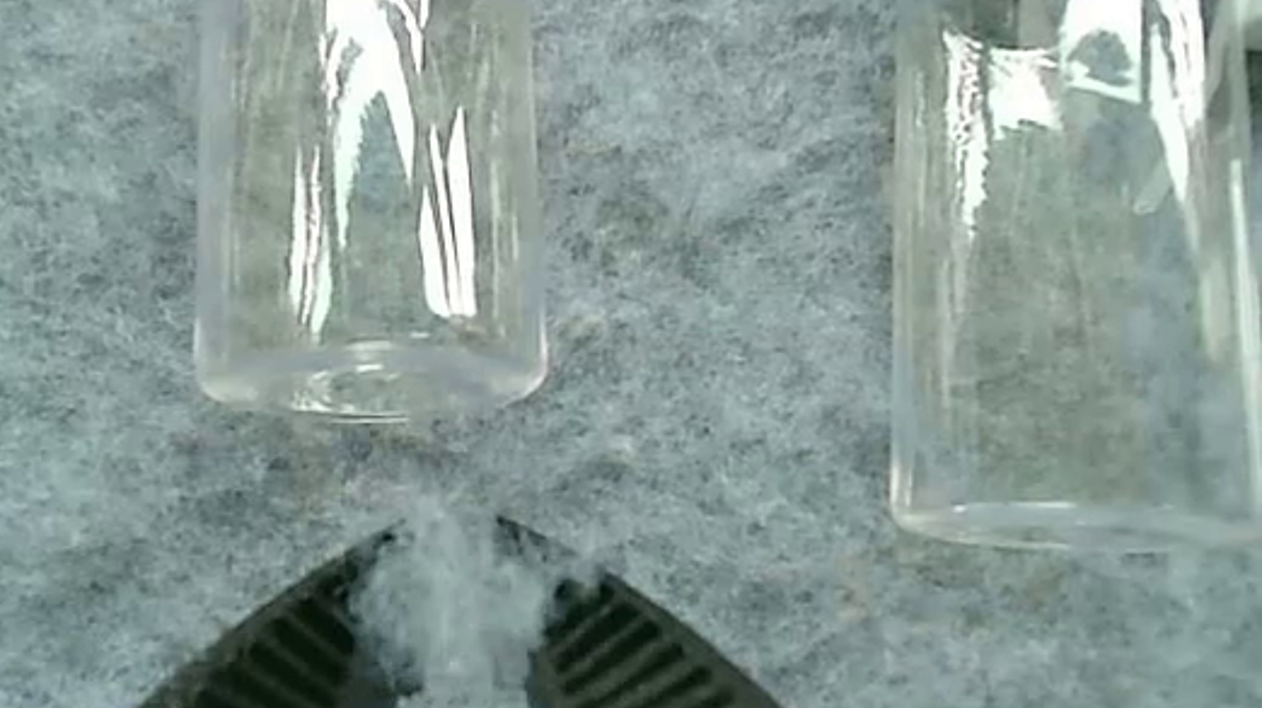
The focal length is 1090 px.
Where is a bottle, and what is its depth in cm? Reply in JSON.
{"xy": [368, 100], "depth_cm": 13.1}
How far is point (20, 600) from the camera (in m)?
0.14
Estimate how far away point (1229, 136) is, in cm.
13.5
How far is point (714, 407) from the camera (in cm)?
15.4
